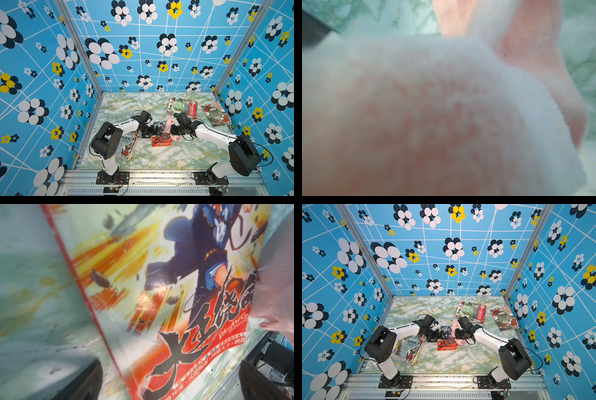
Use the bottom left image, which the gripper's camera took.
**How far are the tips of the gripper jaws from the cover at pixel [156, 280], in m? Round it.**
roughly 0.06 m

